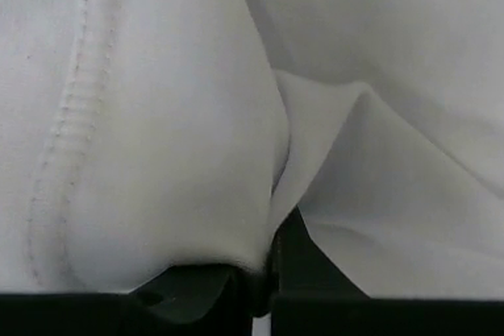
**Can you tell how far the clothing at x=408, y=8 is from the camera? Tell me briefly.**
14.4 centimetres or so.

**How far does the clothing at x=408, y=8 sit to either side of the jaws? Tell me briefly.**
3.9 centimetres to the right, approximately.

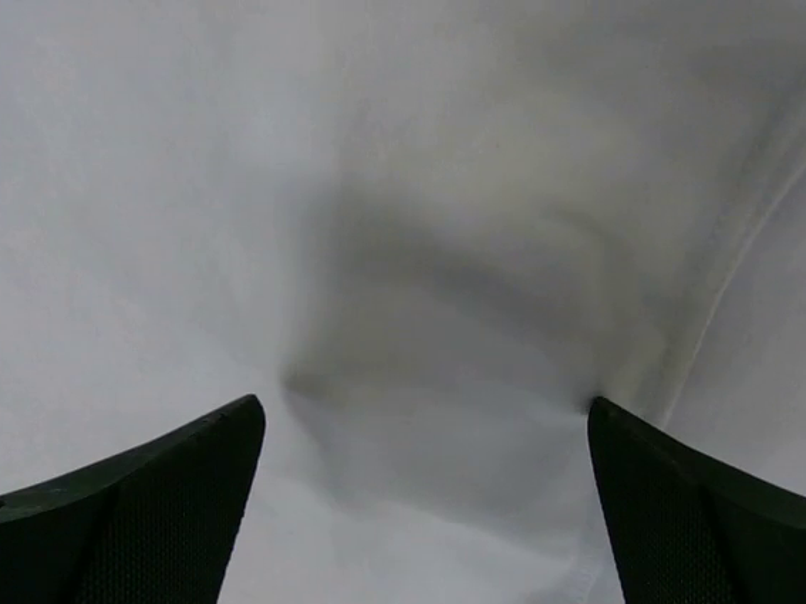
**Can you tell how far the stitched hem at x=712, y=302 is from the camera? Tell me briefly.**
13.7 centimetres or so.

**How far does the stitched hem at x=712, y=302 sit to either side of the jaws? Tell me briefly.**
7.2 centimetres to the right, approximately.

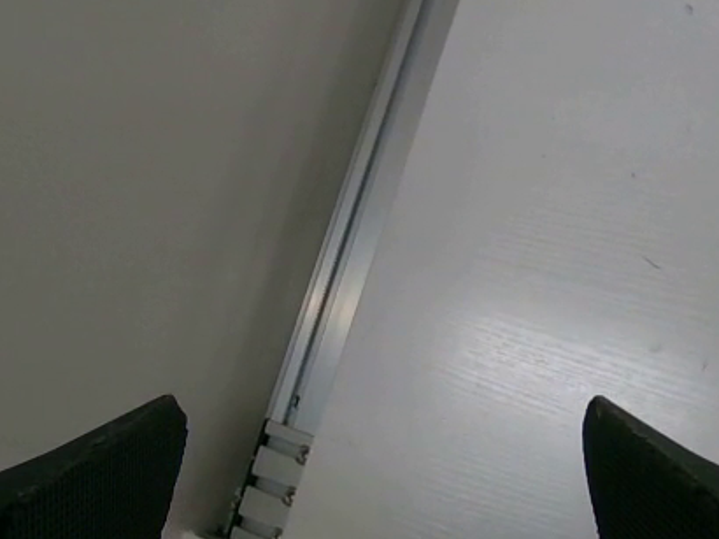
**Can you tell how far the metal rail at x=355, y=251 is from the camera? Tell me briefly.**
48.5 centimetres or so.

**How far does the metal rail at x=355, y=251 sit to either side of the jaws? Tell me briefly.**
3.3 centimetres to the left, approximately.

